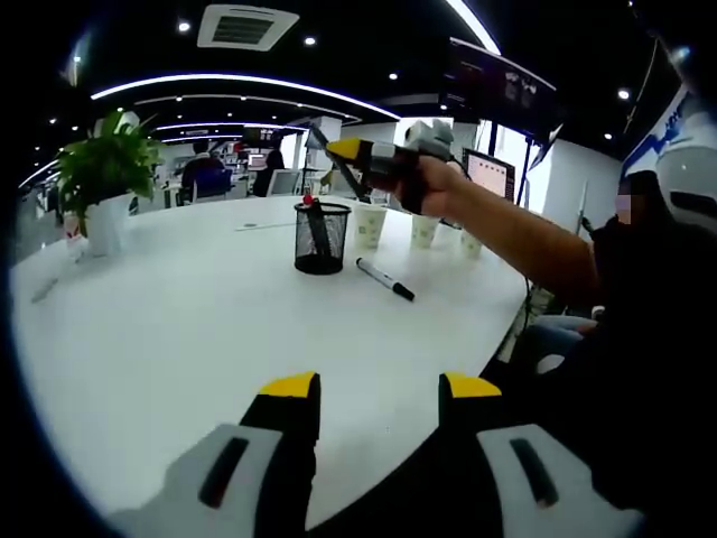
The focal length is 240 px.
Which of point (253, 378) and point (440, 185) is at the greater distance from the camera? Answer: point (440, 185)
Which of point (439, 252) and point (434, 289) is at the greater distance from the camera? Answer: point (439, 252)
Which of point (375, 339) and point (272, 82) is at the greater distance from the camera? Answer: point (272, 82)
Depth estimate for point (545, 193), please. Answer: 330.1 centimeters
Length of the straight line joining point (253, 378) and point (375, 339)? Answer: 12.7 centimeters
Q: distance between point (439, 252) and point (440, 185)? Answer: 26.3 centimeters
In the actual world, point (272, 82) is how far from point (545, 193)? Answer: 530.8 centimeters
